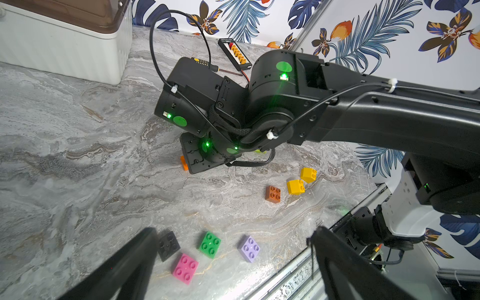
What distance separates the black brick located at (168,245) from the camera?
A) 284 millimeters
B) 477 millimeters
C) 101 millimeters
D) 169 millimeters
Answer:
A)
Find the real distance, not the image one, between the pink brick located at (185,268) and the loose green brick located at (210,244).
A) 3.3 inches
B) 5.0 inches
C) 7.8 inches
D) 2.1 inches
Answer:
D)
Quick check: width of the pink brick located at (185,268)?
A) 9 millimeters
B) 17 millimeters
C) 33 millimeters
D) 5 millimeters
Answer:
C)
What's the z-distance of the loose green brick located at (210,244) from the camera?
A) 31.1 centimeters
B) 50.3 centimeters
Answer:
A)
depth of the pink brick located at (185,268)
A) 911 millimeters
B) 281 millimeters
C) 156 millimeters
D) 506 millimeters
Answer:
B)
